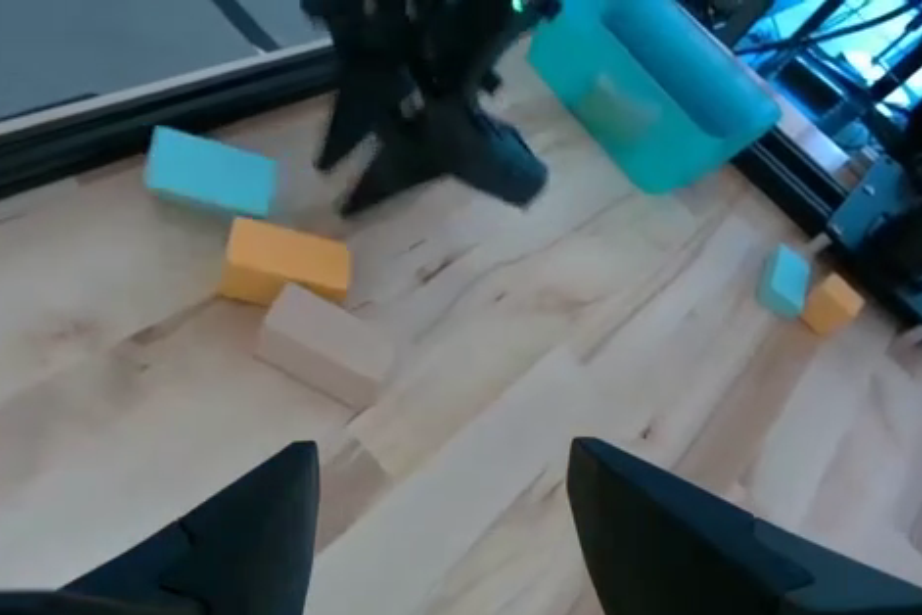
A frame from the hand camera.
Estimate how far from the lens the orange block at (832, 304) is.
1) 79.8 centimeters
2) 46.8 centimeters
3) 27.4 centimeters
2
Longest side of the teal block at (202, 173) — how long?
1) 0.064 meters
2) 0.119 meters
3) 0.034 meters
1
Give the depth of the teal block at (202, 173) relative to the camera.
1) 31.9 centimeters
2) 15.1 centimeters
1
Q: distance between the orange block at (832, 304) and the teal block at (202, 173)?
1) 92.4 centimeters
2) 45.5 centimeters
2
